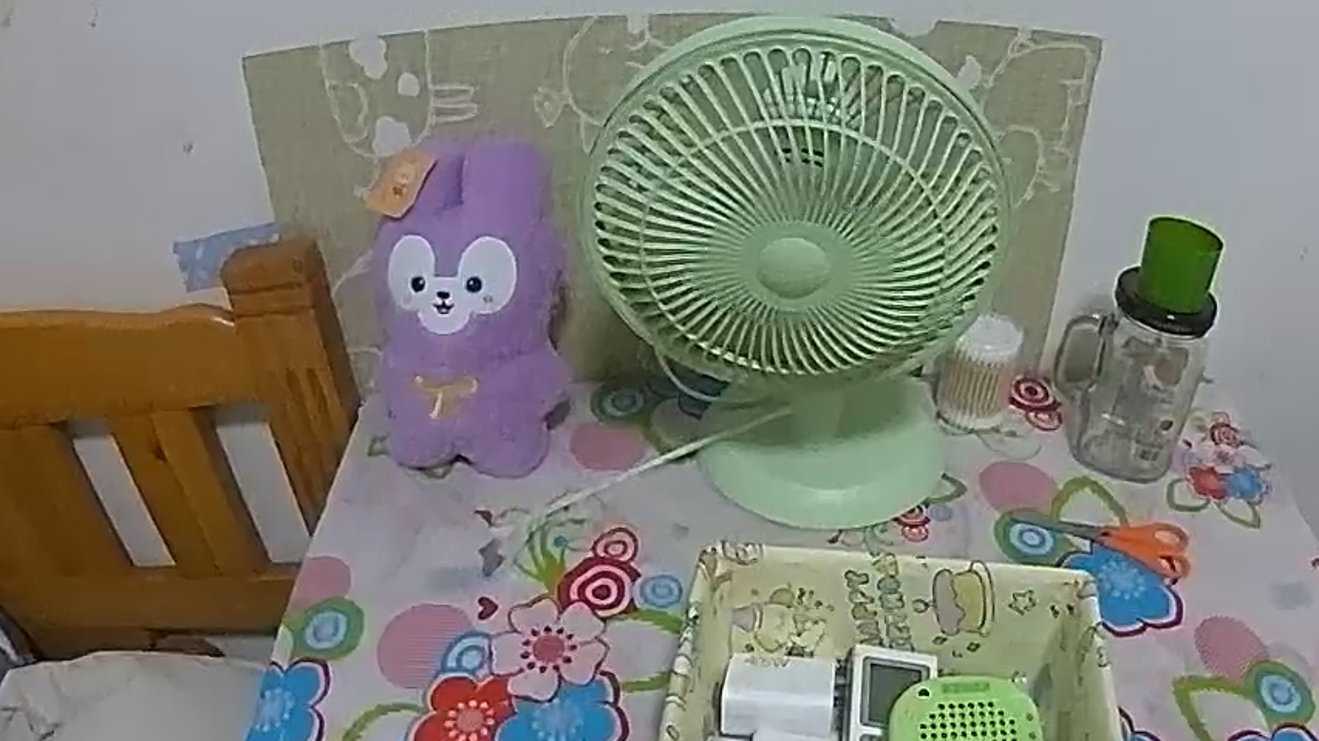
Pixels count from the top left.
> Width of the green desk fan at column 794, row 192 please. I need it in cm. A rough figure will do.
Roughly 21 cm
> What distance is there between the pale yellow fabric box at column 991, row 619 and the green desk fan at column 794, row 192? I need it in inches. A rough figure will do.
Roughly 9 in
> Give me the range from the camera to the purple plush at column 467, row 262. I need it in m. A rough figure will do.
Roughly 0.59 m
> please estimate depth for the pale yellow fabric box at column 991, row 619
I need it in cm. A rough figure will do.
Roughly 47 cm
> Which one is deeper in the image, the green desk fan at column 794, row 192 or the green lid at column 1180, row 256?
The green lid
